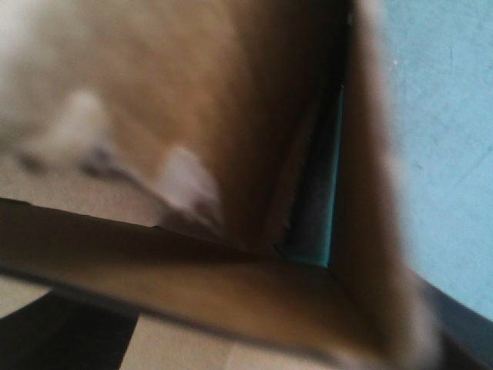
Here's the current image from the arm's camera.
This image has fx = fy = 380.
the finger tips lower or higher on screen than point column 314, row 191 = Lower.
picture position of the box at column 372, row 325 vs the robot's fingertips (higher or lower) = Lower.
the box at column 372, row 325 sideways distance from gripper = Right by 3 centimetres.
